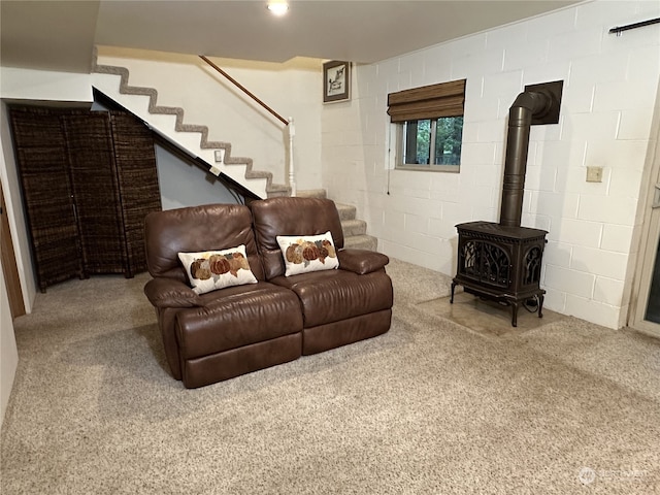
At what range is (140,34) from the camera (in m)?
3.58

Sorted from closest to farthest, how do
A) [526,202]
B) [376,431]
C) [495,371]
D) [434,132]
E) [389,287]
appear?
[376,431] < [495,371] < [389,287] < [526,202] < [434,132]

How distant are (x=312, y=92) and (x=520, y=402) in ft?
15.9

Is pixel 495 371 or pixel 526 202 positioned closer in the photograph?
pixel 495 371

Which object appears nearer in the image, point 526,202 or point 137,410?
point 137,410

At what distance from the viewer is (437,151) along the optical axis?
4.43 m

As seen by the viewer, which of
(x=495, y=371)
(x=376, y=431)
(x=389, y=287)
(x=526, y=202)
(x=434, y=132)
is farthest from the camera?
(x=434, y=132)

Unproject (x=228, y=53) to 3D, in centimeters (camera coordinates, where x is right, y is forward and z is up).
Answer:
(-105, 434, 201)

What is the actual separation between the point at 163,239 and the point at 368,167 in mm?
3039

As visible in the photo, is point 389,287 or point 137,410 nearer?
point 137,410

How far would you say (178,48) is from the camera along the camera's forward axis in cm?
411

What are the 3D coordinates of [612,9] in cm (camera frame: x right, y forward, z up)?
(188, 280, 159)

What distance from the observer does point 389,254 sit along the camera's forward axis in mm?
5074

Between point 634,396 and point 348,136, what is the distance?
4.16 m

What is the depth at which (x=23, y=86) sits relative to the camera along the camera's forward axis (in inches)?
140

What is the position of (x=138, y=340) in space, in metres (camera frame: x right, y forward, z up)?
(-1.37, 3.00, -0.67)

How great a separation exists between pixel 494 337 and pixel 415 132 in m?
2.61

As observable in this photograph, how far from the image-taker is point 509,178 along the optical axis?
10.8 ft

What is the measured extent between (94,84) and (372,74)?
9.60ft

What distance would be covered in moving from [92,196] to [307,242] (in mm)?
2644

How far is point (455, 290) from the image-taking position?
3961 mm

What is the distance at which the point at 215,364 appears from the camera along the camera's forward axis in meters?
2.38

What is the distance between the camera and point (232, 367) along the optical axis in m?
2.44
